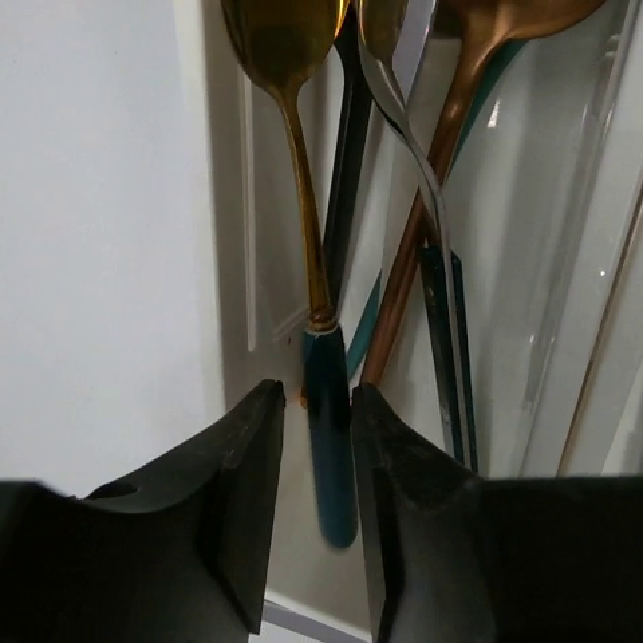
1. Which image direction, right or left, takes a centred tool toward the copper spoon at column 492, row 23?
right
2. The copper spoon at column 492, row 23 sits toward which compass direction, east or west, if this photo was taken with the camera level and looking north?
east
